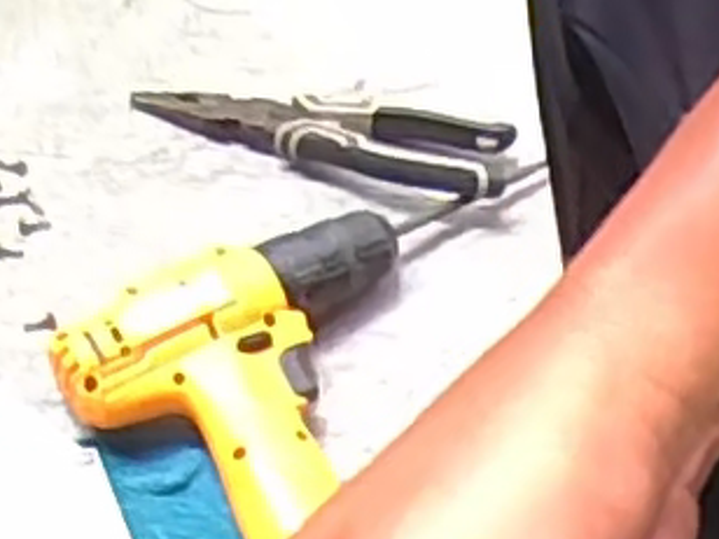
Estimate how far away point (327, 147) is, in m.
0.714
